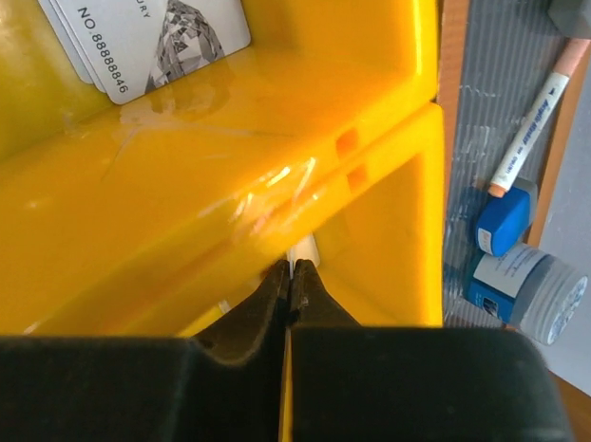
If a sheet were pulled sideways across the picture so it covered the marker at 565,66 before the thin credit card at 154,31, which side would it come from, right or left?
Right.
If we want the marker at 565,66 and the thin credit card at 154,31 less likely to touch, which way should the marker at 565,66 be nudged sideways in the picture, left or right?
Right.
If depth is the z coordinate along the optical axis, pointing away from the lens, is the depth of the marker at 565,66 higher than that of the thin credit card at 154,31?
Yes.
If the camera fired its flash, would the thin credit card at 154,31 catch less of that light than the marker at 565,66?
No.
